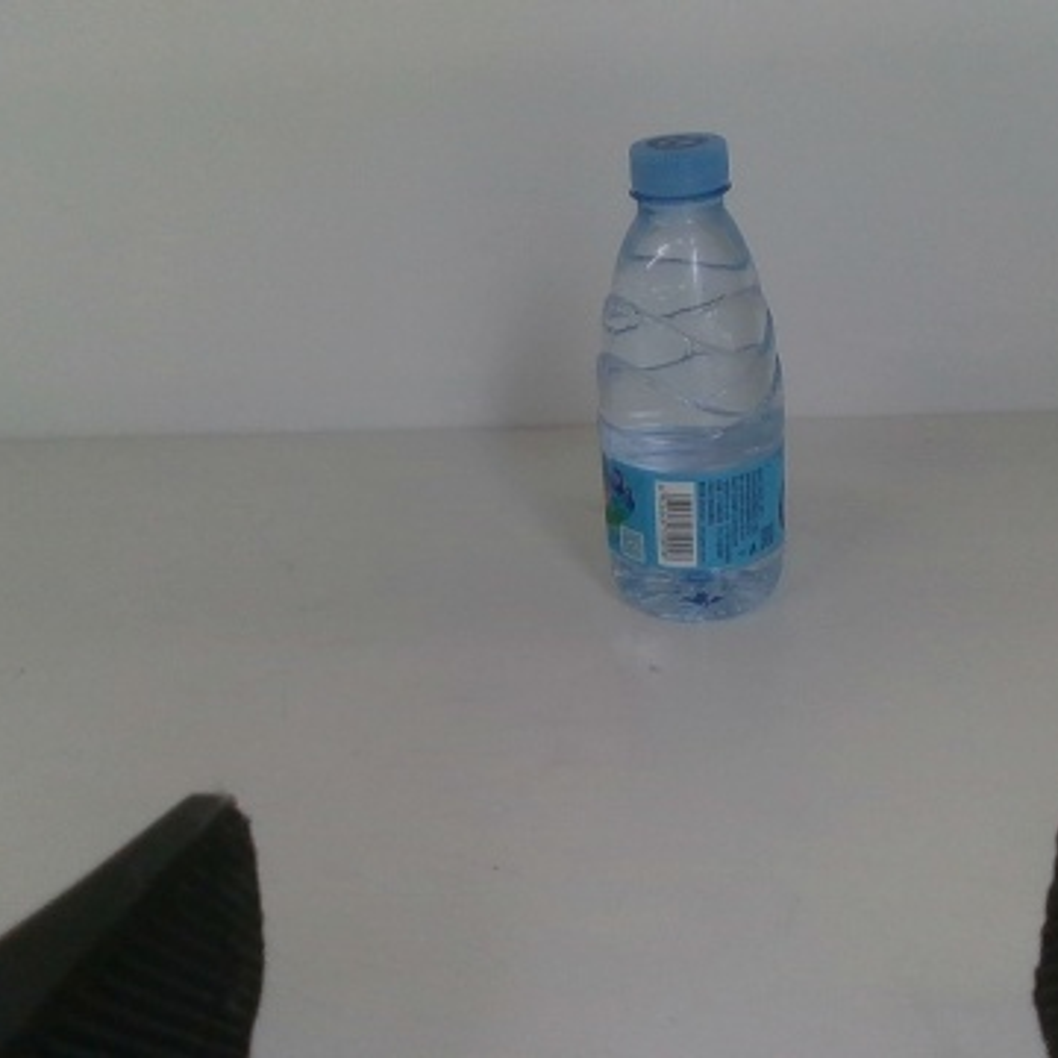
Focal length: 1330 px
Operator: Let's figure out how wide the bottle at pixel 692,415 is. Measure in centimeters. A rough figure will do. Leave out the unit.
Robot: 6
